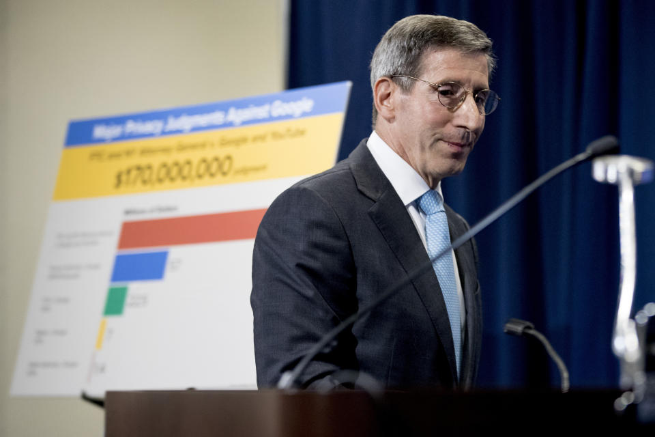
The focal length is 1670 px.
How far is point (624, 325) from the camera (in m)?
1.451
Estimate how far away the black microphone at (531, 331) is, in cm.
220.0
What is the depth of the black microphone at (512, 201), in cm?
187.9
